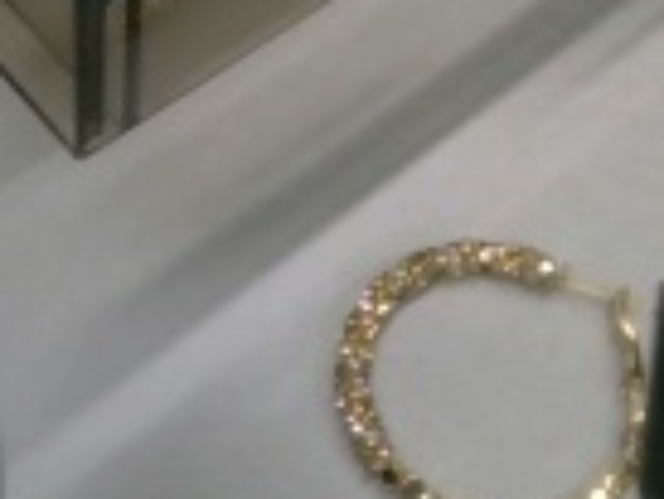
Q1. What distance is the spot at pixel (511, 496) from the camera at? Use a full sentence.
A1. The camera's distance to the spot at pixel (511, 496) comes out to 0.143 m.

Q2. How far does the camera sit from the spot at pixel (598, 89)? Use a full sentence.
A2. Relative to the camera, the spot at pixel (598, 89) sits at a depth of 0.181 m.

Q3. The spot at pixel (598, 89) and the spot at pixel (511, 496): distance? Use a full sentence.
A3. The vector from the spot at pixel (598, 89) to the spot at pixel (511, 496) has a length of 0.073 m.

